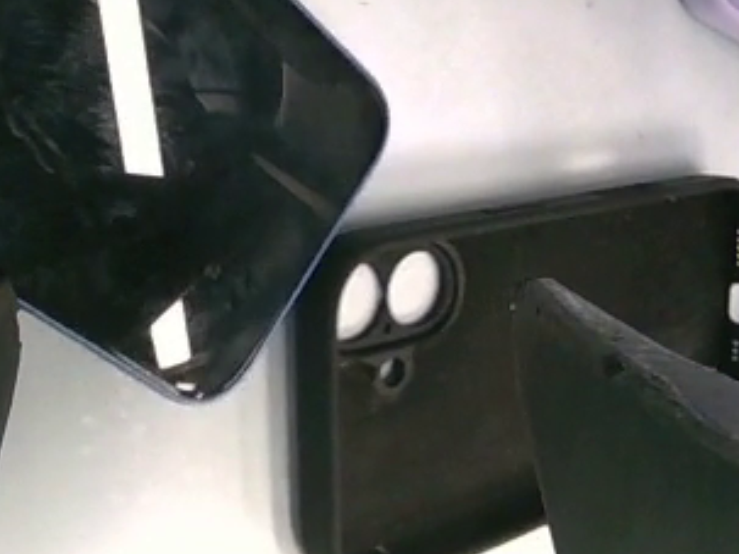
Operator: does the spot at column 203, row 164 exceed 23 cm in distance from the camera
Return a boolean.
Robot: false
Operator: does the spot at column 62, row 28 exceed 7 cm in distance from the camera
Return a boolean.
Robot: true
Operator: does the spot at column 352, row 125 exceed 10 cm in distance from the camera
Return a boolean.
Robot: true
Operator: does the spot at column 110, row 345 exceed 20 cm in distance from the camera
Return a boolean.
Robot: false
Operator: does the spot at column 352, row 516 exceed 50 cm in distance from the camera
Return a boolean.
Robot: false
